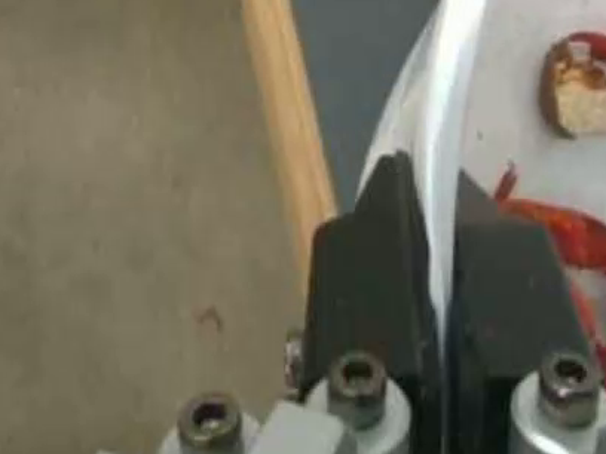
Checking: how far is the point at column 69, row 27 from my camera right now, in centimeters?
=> That's 112.5 cm.
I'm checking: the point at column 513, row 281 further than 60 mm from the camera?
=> yep
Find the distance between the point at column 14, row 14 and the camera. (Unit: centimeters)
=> I'd estimate 111.7 cm.
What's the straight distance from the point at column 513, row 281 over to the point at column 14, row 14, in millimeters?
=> approx 1141 mm
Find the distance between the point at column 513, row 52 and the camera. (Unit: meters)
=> Depth: 0.197 m.
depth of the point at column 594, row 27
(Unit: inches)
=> I'd say 8.0 in.
